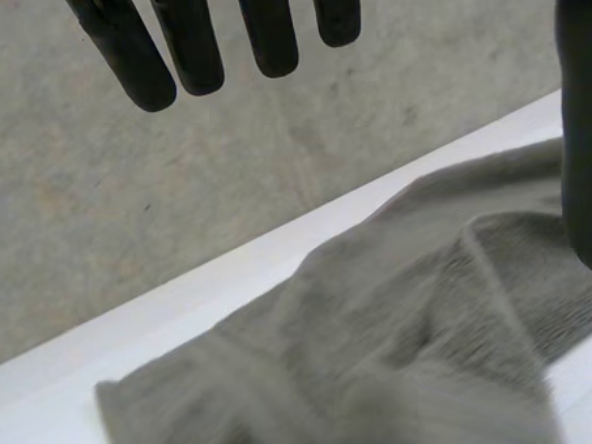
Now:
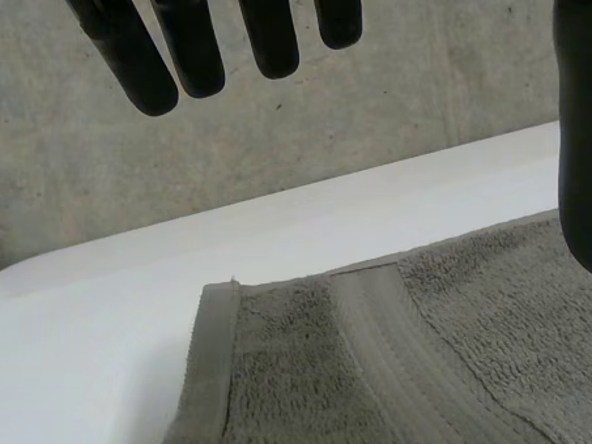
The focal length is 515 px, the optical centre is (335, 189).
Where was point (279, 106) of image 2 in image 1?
[147, 207]
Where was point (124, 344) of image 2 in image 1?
out of view
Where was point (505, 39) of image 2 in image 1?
[335, 113]
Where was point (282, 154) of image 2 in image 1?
[159, 249]
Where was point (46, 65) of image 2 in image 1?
out of view
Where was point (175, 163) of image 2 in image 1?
[54, 280]
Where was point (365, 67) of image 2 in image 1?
[220, 157]
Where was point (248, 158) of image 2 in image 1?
[126, 260]
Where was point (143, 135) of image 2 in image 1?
[14, 260]
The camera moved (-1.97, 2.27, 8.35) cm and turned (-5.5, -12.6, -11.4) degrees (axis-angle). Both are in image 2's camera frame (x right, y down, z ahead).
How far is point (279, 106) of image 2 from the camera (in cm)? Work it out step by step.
Same point in image 1: (147, 207)
Lens distortion: small
With the camera's turn undone = (147, 207) rotated by (5.5, 12.6, 11.4) degrees = (271, 133)
Disparity in y = 133 - 106 = 27 px
Pixels from centre = 133 - 189 = -56 px
Depth = (focal length * move down - pixels from centre * move ahead) / disparity = (515 * 2.27 - (-56) * 8.35) / 27 = (1169.05 - (-467.6)) / 27 = 1636.65 / 27 = 60.6 cm
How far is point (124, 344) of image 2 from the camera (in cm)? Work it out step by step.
Same point in image 1: out of view, so can't triangulate
Depth by eye ~ 32.1 cm
